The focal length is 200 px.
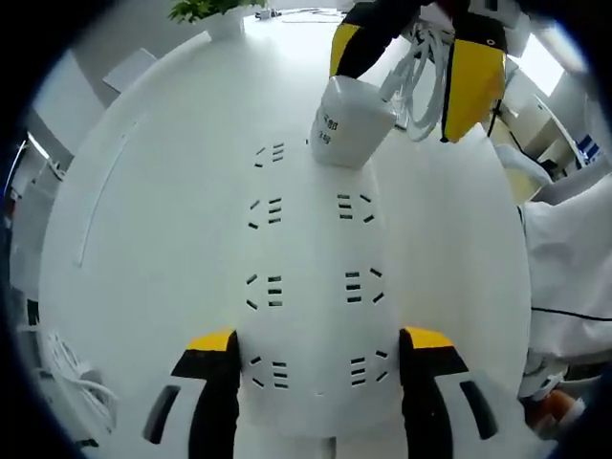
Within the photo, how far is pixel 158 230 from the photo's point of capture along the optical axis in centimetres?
14.2

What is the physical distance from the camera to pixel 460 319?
0.113 metres

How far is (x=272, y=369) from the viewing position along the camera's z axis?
86mm

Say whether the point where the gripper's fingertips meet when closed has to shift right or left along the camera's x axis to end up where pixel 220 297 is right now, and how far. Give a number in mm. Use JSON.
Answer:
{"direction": "left", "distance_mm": 62}

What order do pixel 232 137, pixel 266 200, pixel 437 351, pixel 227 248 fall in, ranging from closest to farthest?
pixel 437 351 → pixel 266 200 → pixel 227 248 → pixel 232 137

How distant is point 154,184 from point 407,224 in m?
0.246

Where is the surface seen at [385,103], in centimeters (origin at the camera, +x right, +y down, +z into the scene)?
(3.6, -6.8, 8.1)

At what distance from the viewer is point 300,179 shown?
0.118 m

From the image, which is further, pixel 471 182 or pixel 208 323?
pixel 471 182

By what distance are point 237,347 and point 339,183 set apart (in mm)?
110

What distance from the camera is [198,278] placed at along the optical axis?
12.9cm

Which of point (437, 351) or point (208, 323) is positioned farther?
point (208, 323)

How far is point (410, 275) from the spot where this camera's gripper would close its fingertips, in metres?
0.073

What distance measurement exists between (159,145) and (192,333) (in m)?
0.228

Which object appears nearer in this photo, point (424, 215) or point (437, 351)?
point (437, 351)

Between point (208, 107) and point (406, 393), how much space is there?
0.331 meters

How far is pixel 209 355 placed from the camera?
0.069 metres

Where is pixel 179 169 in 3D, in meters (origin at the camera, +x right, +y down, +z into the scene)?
(-0.137, -0.070, 0.163)

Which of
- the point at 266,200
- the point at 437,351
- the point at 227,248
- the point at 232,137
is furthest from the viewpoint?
the point at 232,137

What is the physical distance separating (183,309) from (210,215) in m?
0.077

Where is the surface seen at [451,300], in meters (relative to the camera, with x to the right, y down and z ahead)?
(0.101, 0.046, 0.119)

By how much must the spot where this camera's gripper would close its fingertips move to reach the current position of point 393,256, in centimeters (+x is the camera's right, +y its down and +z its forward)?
(5.7, -3.8, 0.7)

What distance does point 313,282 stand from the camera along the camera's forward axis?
0.098 m

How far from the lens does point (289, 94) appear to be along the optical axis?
195 mm

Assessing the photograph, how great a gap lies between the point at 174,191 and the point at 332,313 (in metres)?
0.174

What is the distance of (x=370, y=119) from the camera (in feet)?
0.275

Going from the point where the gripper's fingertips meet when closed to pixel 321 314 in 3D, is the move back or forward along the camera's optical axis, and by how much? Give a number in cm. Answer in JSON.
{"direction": "back", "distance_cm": 3.1}
